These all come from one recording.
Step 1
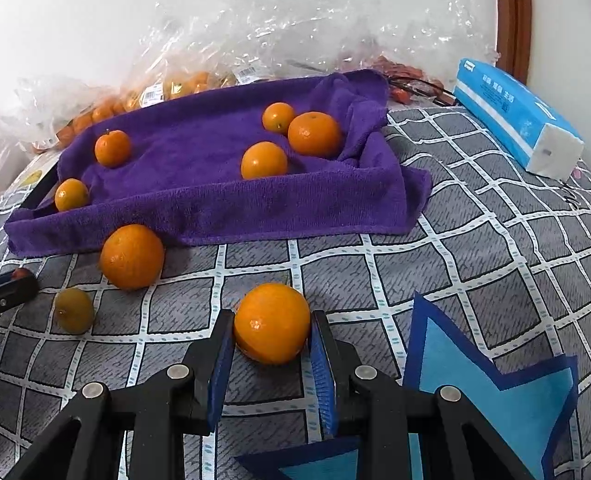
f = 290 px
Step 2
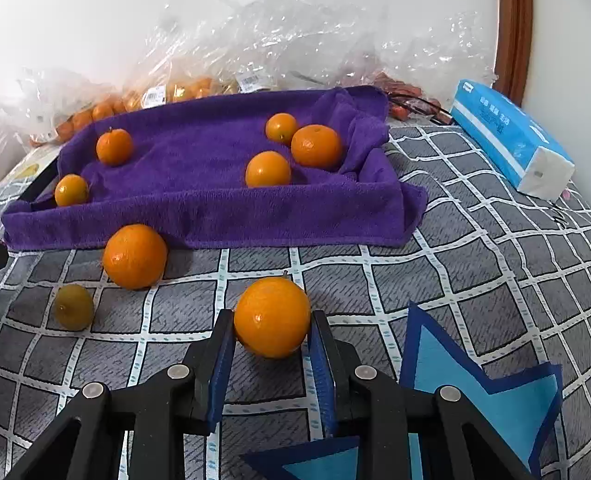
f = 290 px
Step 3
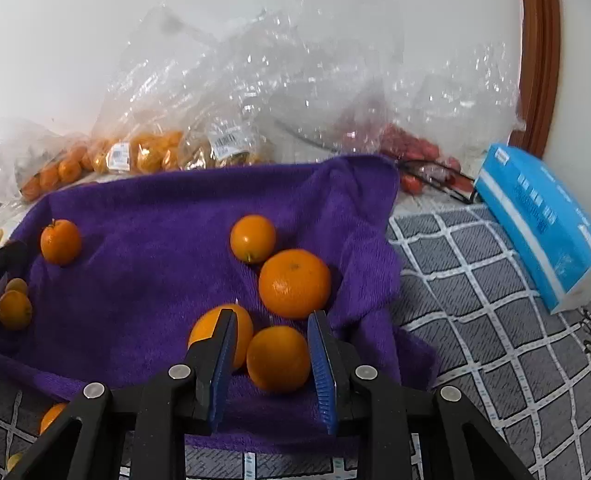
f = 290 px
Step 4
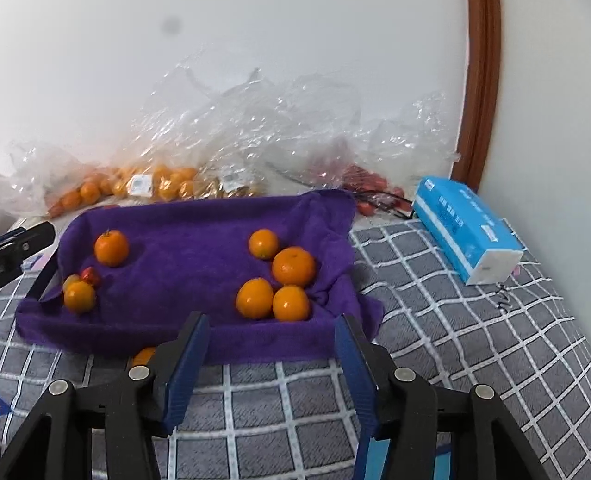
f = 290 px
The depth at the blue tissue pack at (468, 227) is 11.0 in.
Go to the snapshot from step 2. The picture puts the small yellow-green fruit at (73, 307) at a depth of 4.9 in.
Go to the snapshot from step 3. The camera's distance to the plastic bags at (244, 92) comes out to 10.8 in.
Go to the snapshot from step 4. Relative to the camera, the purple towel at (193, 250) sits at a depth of 12.6 in.
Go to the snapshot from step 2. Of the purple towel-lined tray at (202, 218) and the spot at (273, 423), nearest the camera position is the spot at (273, 423).
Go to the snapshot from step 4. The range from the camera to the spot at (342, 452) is 6.0 in.
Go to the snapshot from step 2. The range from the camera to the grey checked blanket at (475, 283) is 5.6 in.
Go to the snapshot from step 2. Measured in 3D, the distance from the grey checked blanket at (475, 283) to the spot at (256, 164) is 6.3 in.
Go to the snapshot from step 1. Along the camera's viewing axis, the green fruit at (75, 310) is 4.9 in out.
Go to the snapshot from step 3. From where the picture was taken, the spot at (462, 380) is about 4.8 in away.
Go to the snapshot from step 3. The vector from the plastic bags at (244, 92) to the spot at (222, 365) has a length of 10.9 in.
